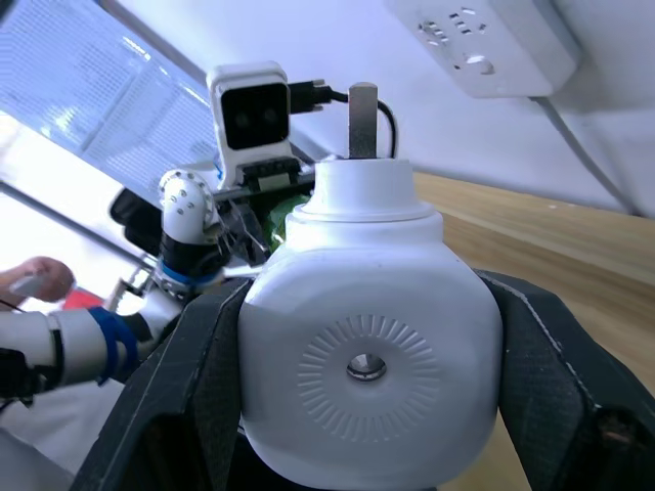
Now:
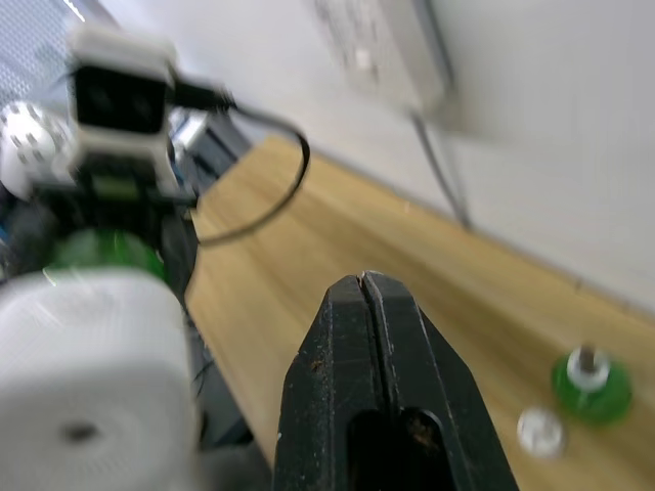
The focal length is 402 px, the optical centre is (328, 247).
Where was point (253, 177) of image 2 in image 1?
hidden
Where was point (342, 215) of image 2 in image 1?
[482, 230]
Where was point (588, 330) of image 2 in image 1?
out of view
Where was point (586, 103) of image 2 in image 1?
out of view
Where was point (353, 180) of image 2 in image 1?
[487, 194]
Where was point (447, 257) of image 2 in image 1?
[618, 252]
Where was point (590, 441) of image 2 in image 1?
out of view
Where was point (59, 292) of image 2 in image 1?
moved
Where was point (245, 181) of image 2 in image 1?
hidden
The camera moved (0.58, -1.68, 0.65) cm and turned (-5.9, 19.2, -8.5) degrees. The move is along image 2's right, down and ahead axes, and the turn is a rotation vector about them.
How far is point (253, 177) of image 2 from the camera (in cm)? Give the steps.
Match in image 1: hidden, so can't triangulate
Estimated depth ≈ 70.5 cm
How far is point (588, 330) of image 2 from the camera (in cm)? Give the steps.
Match in image 1: out of view, so can't triangulate
Estimated depth ≈ 30.3 cm
